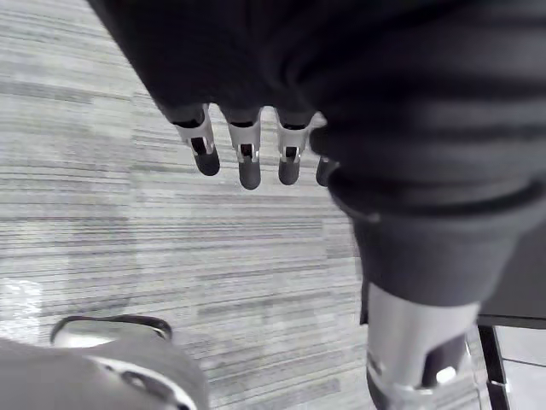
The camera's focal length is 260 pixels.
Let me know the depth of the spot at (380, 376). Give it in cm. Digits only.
10.8
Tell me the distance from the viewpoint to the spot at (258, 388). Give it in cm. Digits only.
53.7
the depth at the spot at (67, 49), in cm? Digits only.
51.2
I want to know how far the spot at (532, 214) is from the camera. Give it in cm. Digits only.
5.6
